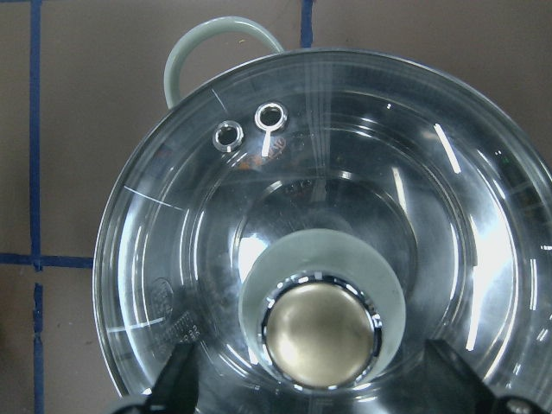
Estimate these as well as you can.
depth at point (454, 89) - 0.190 metres
point (470, 149) range from camera - 0.203 metres
distance from camera to point (7, 223) - 0.371 metres
closer one (point (19, 120), point (314, 351)) - Point (314, 351)
point (474, 363) or point (86, 342) in front - Point (474, 363)
